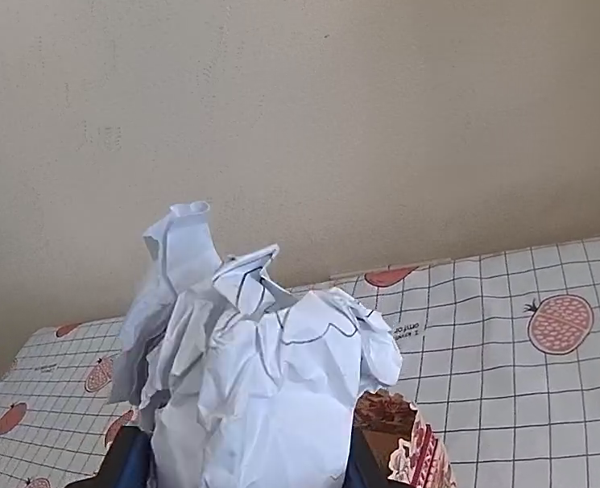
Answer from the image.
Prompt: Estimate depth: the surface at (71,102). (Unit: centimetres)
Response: 59.1 cm

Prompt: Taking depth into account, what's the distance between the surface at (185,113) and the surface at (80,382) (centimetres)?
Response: 40.7 cm

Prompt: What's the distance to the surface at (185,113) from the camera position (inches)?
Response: 22.3 in

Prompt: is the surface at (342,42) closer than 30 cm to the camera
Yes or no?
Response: no

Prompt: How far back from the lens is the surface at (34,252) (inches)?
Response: 32.1 in

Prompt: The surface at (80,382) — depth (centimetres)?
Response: 64.5 cm

